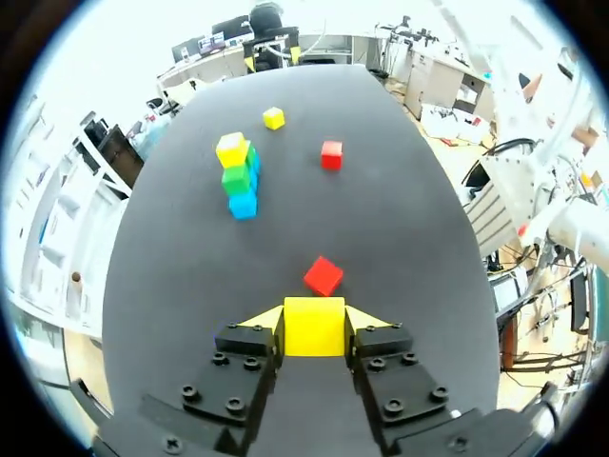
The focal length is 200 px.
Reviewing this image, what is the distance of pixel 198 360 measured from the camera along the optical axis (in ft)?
0.605

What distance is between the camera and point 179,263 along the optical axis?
24.6cm

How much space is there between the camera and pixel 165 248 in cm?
25.7

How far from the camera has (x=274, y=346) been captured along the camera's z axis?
0.078 meters

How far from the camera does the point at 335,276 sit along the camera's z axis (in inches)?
7.98

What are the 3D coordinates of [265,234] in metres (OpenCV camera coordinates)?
(-0.065, 0.002, 0.260)

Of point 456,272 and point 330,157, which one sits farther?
point 330,157

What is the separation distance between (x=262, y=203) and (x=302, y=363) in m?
0.219

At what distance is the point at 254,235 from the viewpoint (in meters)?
0.260

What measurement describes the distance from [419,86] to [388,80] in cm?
77.1

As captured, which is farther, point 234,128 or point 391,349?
point 234,128

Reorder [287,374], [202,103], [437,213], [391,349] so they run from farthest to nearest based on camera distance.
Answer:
[202,103]
[437,213]
[287,374]
[391,349]

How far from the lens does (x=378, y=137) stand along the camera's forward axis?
344mm

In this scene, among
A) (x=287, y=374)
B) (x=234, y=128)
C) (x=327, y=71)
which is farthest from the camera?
(x=327, y=71)

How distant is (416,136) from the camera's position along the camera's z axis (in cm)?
34.9

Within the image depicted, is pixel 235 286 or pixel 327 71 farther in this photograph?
pixel 327 71

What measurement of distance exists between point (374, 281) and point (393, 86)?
282.5 centimetres

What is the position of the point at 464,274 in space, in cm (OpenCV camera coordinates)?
(21.0, 5.8, 21.7)

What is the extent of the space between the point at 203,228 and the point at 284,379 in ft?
0.774

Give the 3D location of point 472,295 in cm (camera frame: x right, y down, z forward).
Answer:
(21.9, 8.7, 20.2)

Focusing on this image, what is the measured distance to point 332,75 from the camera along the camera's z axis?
511 millimetres

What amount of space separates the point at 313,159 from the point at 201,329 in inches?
12.08
